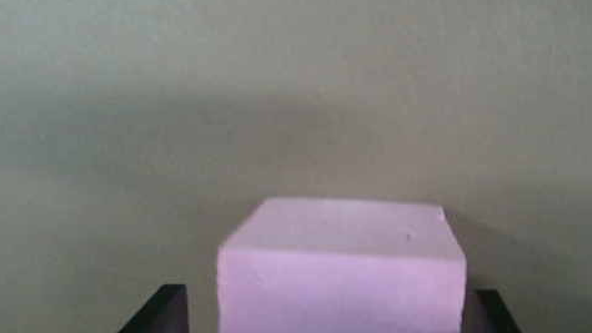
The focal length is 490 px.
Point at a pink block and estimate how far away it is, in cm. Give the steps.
Location: (341, 292)
Endpoints: (220, 311), (461, 311)
Size in pixels = 461 - 220 = 241 px
Actual size ≈ 6.3 cm
Distance from the camera = focal length · actual size / size in pixels = 490 · 6.3 / 241 = 12.8 cm
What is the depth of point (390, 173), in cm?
17.2
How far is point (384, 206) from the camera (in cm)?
16.9
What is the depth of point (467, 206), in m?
0.17
